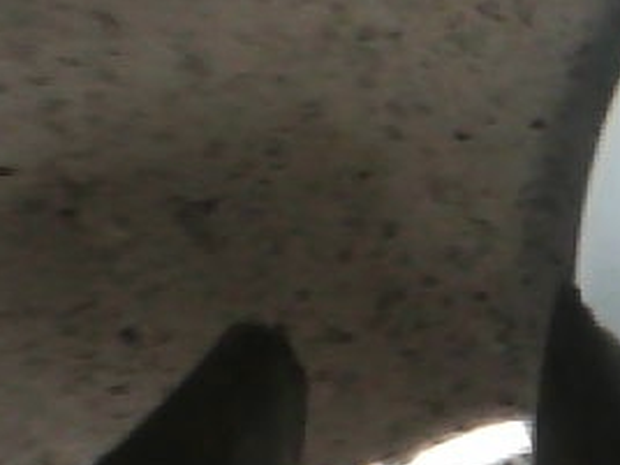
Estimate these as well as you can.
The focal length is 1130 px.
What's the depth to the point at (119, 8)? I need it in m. 0.186 m or so.
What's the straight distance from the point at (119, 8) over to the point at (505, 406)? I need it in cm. Looks like 9.2 cm.
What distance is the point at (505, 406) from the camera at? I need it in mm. 191 mm, roughly.
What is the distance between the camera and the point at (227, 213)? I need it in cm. I'd say 18.8 cm.
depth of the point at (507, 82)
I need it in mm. Somewhere near 189 mm.
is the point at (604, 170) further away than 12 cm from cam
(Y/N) Y.
